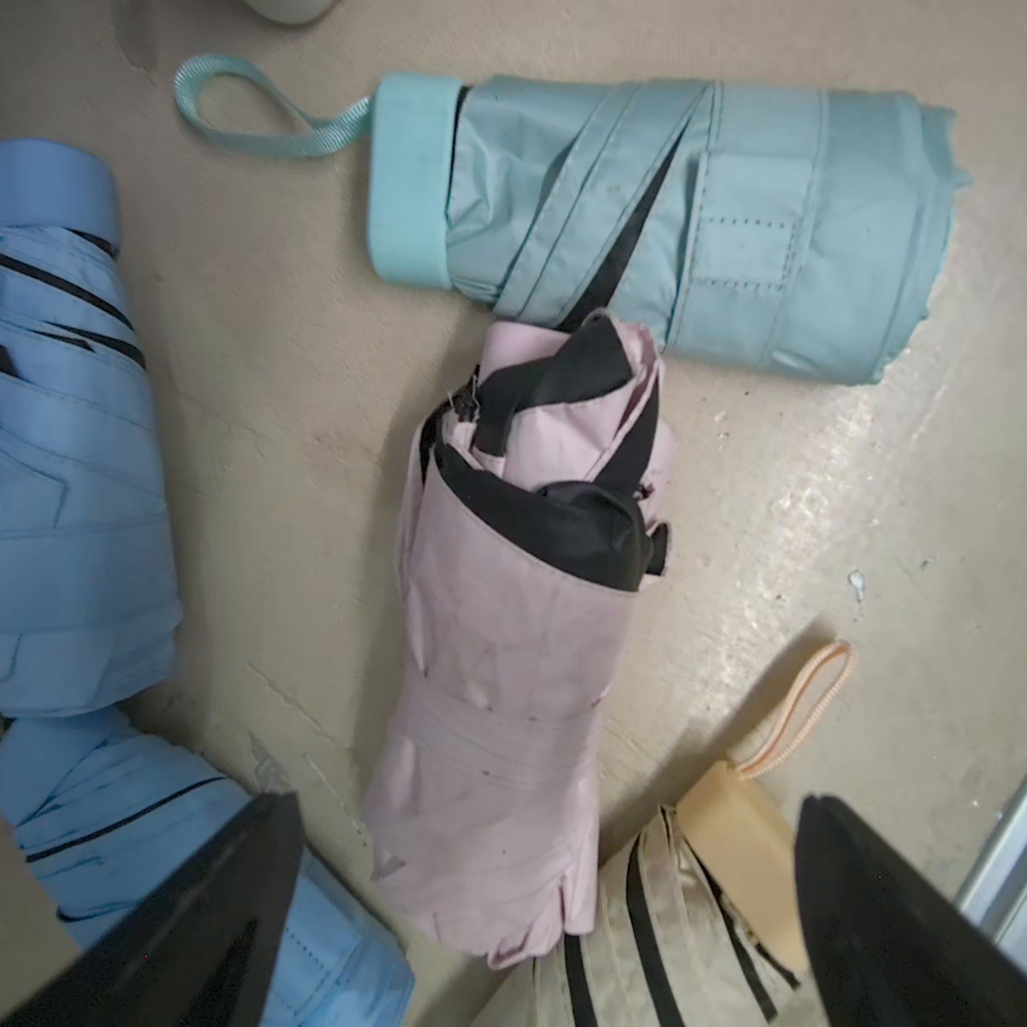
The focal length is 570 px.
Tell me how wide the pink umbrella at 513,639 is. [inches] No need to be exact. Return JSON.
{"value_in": 2}
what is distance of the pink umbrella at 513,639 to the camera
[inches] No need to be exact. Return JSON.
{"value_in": 6}
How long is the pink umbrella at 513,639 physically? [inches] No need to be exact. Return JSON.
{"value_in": 7}
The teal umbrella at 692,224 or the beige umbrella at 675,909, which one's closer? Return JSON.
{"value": "teal umbrella"}
